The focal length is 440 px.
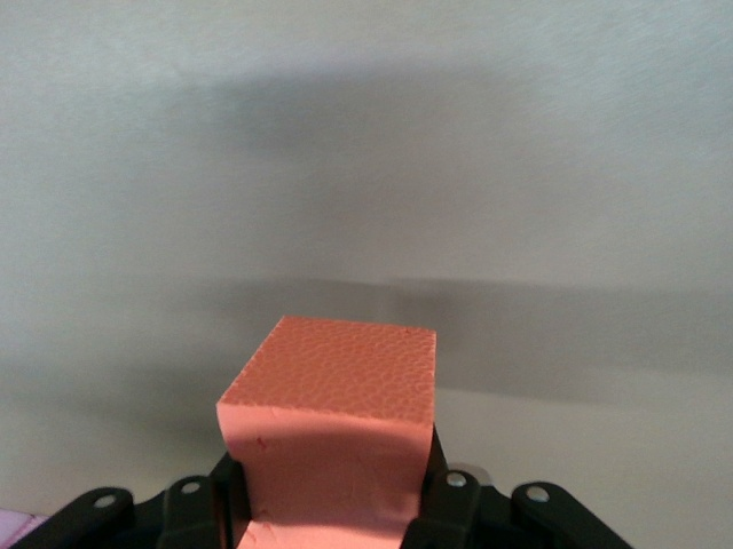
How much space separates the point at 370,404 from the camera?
11.6cm

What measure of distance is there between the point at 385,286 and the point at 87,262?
0.560ft

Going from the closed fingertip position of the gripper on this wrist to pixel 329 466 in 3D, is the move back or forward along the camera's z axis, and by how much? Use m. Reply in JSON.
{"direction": "back", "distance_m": 0.046}

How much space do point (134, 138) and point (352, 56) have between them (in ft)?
0.373

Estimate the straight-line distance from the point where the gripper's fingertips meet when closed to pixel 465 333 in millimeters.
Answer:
86

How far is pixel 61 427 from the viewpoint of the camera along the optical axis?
1.037ft

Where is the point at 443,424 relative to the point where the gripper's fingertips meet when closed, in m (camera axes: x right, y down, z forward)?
(0.052, 0.023, 0.081)

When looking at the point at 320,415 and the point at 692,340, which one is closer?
the point at 320,415

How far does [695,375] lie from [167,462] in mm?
322

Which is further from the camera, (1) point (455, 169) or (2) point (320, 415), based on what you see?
(1) point (455, 169)

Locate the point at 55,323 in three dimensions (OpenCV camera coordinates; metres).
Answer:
(-0.196, 0.029, 0.274)

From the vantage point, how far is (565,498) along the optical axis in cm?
10.5

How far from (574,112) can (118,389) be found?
302 mm

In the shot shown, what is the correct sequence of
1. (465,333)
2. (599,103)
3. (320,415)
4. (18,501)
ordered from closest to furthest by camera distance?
(320,415) → (599,103) → (465,333) → (18,501)

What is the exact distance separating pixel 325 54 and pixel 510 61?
0.072m

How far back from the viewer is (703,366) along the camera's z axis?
0.659ft

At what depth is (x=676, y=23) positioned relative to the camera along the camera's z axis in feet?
0.498

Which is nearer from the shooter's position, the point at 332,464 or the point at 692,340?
the point at 332,464

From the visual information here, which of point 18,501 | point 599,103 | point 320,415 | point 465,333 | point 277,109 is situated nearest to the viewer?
point 320,415

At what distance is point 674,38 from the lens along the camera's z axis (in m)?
0.154

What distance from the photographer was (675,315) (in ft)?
0.636

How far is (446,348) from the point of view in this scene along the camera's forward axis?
22.5cm

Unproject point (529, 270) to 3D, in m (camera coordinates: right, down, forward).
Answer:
(0.072, -0.003, 0.199)

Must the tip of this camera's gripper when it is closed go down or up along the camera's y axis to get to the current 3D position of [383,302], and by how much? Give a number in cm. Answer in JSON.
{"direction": "up", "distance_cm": 4.7}

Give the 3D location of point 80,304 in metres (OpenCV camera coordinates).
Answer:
(-0.173, 0.017, 0.263)

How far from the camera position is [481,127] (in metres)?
0.178

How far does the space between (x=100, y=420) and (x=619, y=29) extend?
0.365 metres
